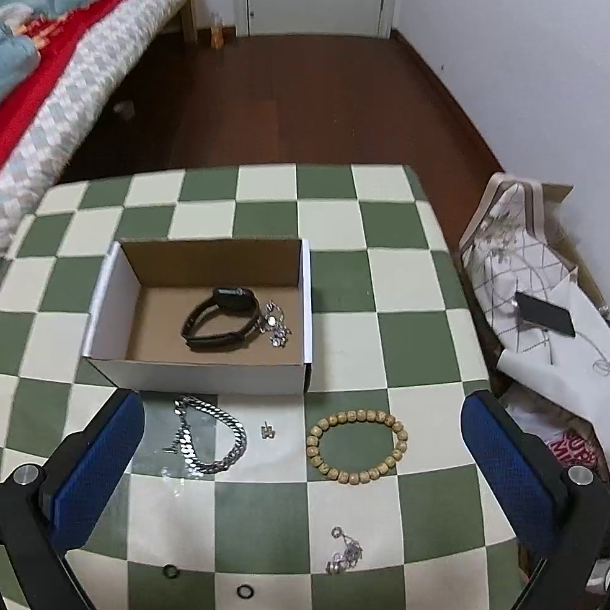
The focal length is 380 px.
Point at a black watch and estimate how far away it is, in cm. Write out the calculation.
Pixel: (230, 299)
Endpoints: (180, 330), (258, 304)
Size in pixels = √((258 - 180)² + (330 - 304)²) = 82 px
Real size ≈ 7.9 cm
Depth = focal length · real size / size in pixels = 380 · 7.9 / 82 = 36.6 cm
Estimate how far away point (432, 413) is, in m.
0.32
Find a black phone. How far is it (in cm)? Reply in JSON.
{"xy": [533, 310], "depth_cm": 65.3}
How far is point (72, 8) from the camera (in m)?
1.13
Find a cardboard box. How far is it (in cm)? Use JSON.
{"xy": [150, 282], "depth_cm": 37.6}
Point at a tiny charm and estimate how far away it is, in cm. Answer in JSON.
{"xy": [347, 560], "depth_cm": 24.4}
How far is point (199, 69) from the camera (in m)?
1.65
